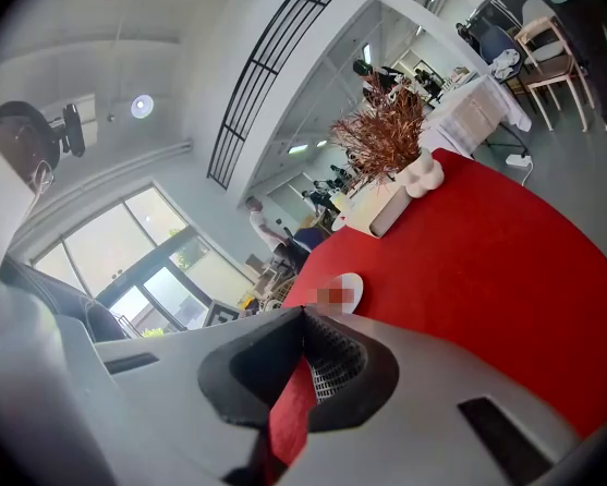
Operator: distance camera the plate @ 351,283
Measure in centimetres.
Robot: 32.4 cm
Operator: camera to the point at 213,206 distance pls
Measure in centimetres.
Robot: 368.7 cm
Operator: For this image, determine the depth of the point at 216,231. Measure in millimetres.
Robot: 3491 mm
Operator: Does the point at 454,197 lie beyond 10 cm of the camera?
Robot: yes
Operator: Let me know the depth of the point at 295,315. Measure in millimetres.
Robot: 101 mm
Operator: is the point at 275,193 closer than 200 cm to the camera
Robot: no
